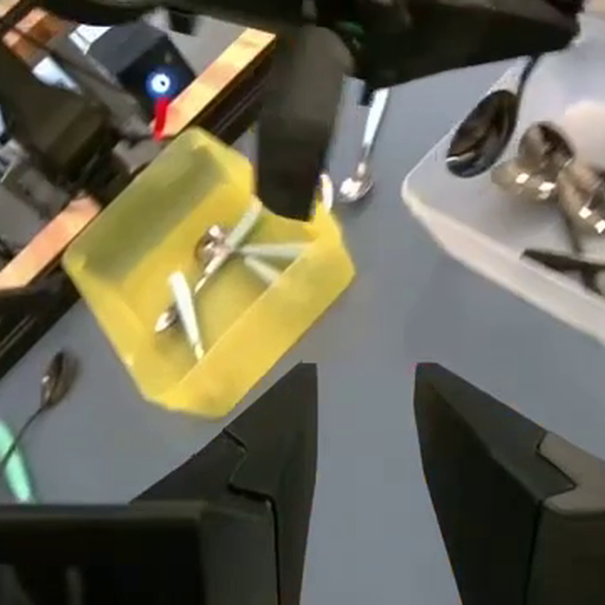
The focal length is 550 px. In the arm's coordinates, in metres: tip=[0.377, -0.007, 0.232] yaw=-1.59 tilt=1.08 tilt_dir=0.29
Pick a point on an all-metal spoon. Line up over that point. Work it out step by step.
All-metal spoon: at (592, 194)
Spot straight below the gripper: (577, 582)
Offset right in the picture ~ 0.071 m
Offset up in the picture ~ 0.230 m
Picture right, in the arm's axes = (cos(yaw), sin(yaw)) = (cos(-1.59), sin(-1.59)) = (-0.019, -1.000)
Picture up, in the arm's axes = (-sin(yaw), cos(yaw)) = (1.000, -0.019)
Move = offset right * picture right + offset up * picture up = 0.071 * (-0.019, -1.000) + 0.230 * (1.000, -0.019) = (0.229, -0.075) m
Goal = tip + move = (0.377, -0.007) + (0.229, -0.075) = (0.606, -0.082) m
Length of the move = sqrt(0.229**2 + (-0.075)**2) = 0.241 m
Already lined up (within 0.02 m)? 0.241 >= 0.02, so no
